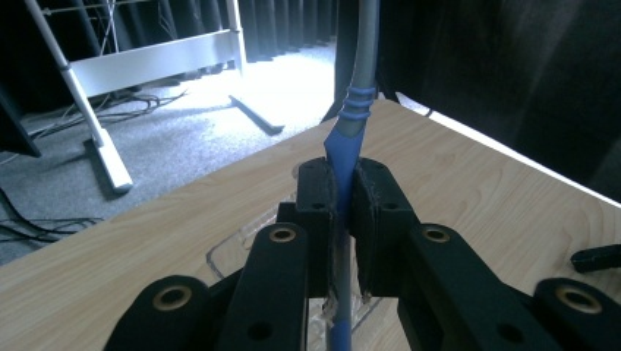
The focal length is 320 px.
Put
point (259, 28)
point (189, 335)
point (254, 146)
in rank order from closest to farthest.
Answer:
point (189, 335) < point (254, 146) < point (259, 28)

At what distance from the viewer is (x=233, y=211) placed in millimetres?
380

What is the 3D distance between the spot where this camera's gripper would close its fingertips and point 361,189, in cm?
2.4

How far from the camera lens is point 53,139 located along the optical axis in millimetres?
1528

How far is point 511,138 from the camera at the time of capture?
1.261 metres

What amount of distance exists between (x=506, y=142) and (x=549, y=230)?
1.077m

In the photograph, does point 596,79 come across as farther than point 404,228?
Yes

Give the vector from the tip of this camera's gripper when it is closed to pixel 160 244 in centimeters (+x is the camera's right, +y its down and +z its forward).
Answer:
(-17.1, 6.7, 22.7)

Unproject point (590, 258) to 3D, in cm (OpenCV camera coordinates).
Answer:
(27.2, 8.0, 30.6)

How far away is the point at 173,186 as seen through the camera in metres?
1.293

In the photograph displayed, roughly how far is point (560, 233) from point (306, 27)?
239.7 centimetres

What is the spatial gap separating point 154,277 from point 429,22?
1.418 metres

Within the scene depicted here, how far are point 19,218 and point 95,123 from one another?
465mm

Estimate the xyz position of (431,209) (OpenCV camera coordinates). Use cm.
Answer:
(14.6, 4.1, 38.5)

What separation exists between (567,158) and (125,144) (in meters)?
1.849

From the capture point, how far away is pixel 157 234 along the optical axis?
0.351 m

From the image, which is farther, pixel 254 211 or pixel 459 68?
pixel 459 68

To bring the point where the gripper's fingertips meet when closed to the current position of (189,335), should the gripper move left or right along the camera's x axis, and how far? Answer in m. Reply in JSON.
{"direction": "left", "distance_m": 0.029}

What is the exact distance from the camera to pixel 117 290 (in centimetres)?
30.0

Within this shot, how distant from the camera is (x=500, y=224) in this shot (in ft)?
1.212

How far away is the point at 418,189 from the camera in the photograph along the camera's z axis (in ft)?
1.351

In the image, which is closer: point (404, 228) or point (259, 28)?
point (404, 228)

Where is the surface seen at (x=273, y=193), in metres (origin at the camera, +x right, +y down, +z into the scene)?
(-0.047, 0.023, 0.403)

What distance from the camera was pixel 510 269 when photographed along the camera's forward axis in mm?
323

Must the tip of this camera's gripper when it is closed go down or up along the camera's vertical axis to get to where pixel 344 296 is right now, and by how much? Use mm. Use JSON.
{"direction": "down", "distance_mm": 32}

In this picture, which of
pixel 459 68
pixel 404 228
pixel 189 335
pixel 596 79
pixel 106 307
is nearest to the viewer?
pixel 189 335

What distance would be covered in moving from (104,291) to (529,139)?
4.606 feet
